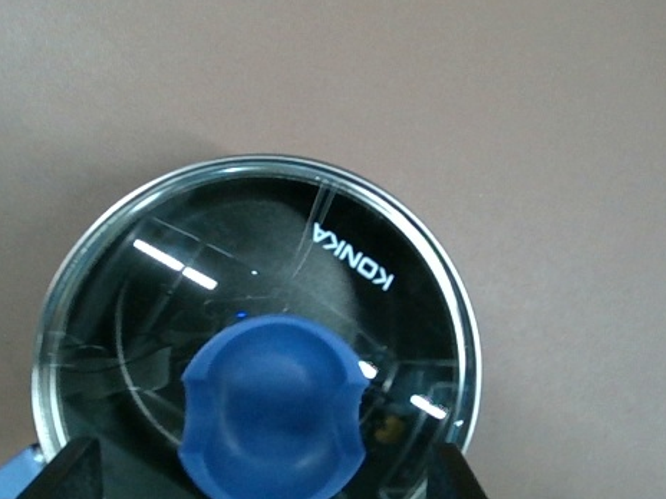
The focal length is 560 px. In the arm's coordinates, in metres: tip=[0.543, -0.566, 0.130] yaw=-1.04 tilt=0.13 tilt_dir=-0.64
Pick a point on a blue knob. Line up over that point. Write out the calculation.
Blue knob: at (267, 417)
Going straight down, the gripper lands at: (264, 470)
Gap right in the image ≈ 0.001 m
Gap up in the image ≈ 0.014 m
Image right, in the arm's axes = (cos(yaw), sin(yaw)) = (cos(-1.04), sin(-1.04)) = (0.506, -0.862)
Image up, in the arm's axes = (-sin(yaw), cos(yaw)) = (0.862, 0.506)
Move = gap right × image right + gap up × image up = 0.001 × (0.506, -0.862) + 0.014 × (0.862, 0.506) = (0.013, 0.006) m
Target = tip + move = (0.543, -0.566) + (0.013, 0.006) = (0.556, -0.560) m
Length of the move = √(0.013² + 0.006²) = 0.014 m
Lined up already (within 0.02 m)? 0.014 < 0.02, so yes
